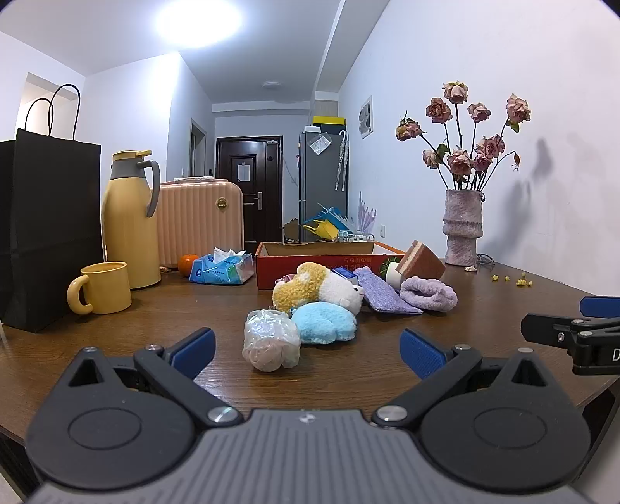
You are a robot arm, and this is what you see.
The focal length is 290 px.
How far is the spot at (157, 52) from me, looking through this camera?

91.0 in

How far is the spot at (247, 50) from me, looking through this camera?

103.4 in

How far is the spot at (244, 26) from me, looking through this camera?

83.2 in

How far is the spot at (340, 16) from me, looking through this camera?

71.8 in

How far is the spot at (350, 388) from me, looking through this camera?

10.3 in

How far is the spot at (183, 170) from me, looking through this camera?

128.0 in

